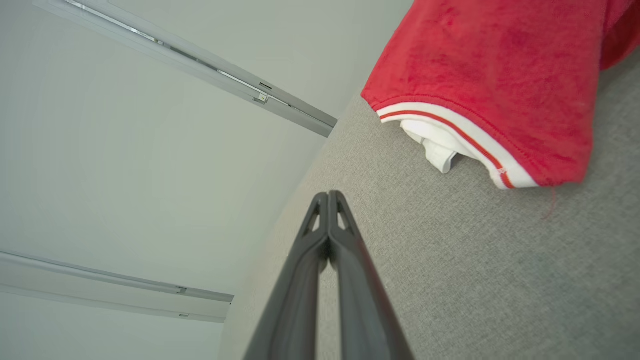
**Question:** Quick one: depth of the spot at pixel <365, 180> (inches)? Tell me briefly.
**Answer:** The depth of the spot at pixel <365, 180> is 10.2 inches.

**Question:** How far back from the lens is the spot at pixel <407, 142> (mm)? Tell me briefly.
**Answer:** In this image, the depth of the spot at pixel <407, 142> is roughly 225 millimetres.

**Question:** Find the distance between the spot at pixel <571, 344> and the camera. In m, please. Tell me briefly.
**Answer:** The range from the camera to the spot at pixel <571, 344> is 0.106 metres.

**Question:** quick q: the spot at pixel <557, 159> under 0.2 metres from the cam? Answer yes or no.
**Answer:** Yes.

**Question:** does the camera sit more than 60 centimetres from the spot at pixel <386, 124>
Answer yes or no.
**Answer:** No.

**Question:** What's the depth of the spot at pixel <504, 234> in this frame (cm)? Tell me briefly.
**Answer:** The camera is separated from the spot at pixel <504, 234> by 13.9 centimetres.

